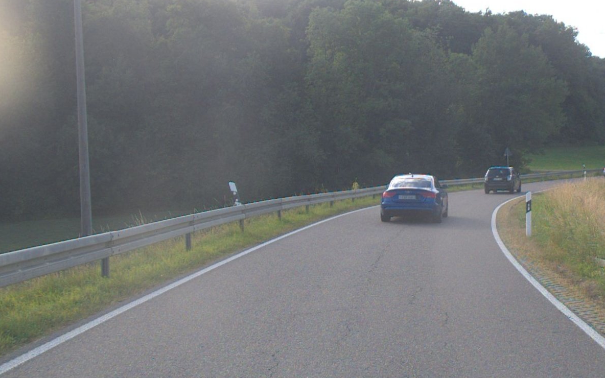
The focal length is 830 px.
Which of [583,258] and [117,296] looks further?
[583,258]

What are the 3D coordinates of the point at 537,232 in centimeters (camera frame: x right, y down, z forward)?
(563, 99, 1935)

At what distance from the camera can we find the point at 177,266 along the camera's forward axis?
42.5 ft

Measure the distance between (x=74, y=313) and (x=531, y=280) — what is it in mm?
6397

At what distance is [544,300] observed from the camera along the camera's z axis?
999cm

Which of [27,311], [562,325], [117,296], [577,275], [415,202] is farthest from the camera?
[415,202]

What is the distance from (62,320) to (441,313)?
3954mm

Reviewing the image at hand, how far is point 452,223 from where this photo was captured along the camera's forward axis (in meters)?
23.4

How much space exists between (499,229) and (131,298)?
13393mm

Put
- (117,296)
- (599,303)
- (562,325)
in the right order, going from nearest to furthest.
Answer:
(562,325) < (599,303) < (117,296)

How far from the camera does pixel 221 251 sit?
15.3 meters

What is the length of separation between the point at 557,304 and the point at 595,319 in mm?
981

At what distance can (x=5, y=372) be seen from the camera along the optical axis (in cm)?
649

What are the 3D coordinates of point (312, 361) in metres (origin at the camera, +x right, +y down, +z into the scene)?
(0.09, 1.34, 6.78)

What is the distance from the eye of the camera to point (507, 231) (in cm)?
2057

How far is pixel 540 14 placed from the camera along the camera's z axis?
40.2m

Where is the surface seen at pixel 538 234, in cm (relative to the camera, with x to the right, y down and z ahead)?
(536, 98, 1835)

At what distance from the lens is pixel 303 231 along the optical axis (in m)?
20.4

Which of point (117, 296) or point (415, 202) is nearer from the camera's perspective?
point (117, 296)

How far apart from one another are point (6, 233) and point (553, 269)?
77.0 m

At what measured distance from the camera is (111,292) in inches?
403

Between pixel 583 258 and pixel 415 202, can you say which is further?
pixel 415 202

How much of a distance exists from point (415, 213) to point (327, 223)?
2.47 meters
